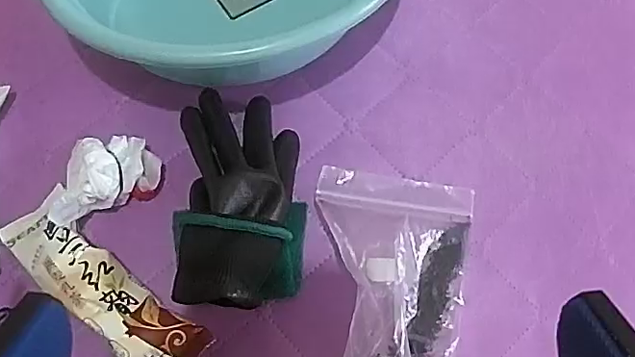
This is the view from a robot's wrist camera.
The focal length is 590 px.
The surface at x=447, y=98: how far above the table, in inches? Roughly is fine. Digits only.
0
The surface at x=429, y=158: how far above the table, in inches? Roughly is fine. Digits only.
0
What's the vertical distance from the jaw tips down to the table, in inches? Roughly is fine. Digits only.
9
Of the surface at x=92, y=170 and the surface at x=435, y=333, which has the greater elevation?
surface at x=92, y=170
